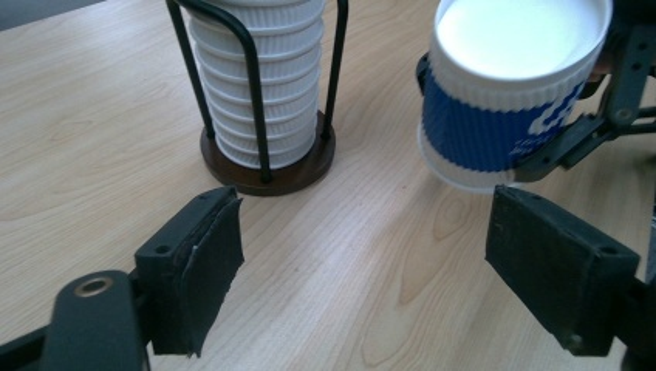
**What's the straight distance from the held cup at [511, 99] over to the spot at [92, 190]? Roughly is fine.**
0.26 metres

**For this image, is the held cup at [511, 99] less than 0.16 metres away from the camera? (yes/no)**
Yes

**Work out how far the spot at [336, 71] is from the spot at [474, 240]. Roughly is fine.**
0.15 metres

**Give me the depth of the spot at [353, 265]. Roughly is fine.**
0.22 metres

**Estimate the camera's range to the spot at [392, 105]. Roughly is fine.**
0.33 metres

**From the camera's point of view, is the spot at [92, 190] more than 0.55 metres away? (yes/no)**
No

**Determine whether the spot at [474, 240] is located at a distance greater than 0.099 metres from the camera. (yes/no)**
Yes

**What's the distance from my viewpoint to the spot at [252, 158]? Roughly is fine.**
0.24 metres

